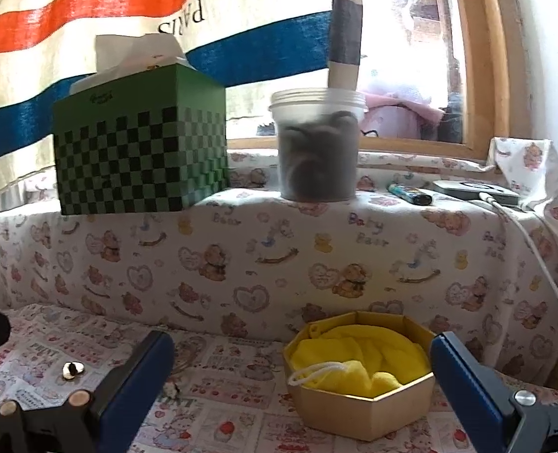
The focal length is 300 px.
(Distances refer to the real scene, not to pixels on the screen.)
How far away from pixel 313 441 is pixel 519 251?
241 mm

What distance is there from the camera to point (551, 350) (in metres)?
0.22

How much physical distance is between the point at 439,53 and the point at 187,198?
43.6cm

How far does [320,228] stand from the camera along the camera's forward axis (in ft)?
0.85

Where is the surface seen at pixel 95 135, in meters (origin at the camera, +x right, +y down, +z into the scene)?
(-0.183, -0.092, 0.250)

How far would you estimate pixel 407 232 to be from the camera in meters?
0.24

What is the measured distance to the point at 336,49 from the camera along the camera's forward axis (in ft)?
0.79

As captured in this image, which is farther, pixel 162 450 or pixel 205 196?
pixel 205 196

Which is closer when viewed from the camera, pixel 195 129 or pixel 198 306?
pixel 195 129

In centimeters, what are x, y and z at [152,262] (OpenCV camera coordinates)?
(-13.5, 3.7, 30.3)

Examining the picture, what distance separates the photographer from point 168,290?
30.9 centimetres

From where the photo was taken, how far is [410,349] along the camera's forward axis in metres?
0.22

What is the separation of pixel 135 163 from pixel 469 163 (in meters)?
0.39

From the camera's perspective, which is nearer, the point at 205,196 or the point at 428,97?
the point at 205,196

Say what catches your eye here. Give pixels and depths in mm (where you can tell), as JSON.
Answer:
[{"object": "hexagonal tan cardboard box", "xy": [362, 411], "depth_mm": 156}, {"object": "yellow drawstring cloth pouch", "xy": [365, 357]}]

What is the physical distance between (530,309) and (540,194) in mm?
127

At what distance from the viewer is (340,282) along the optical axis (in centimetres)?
27.2

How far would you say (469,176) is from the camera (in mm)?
326
